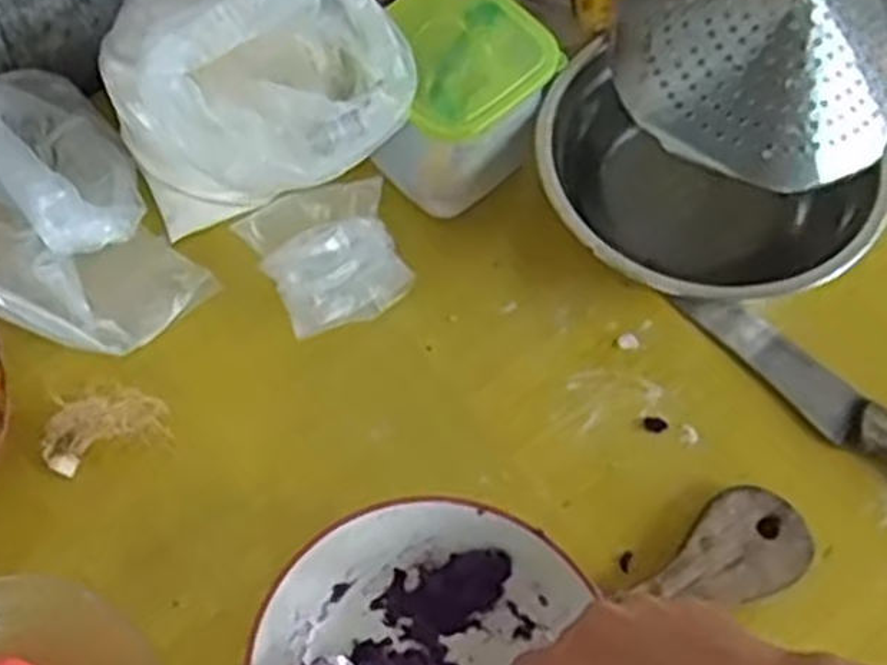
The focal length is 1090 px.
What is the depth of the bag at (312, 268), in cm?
64.6
